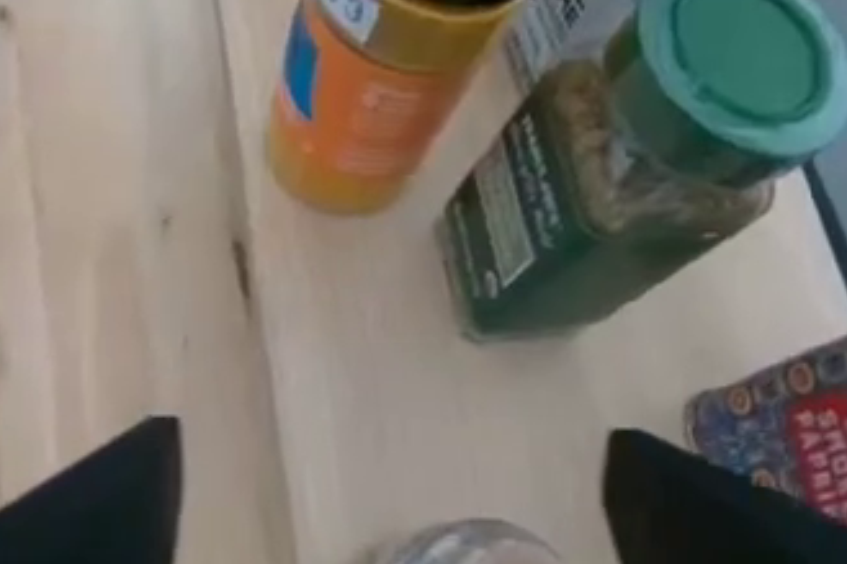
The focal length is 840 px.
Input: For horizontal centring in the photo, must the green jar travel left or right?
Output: left
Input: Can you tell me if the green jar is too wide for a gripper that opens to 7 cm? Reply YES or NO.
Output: NO
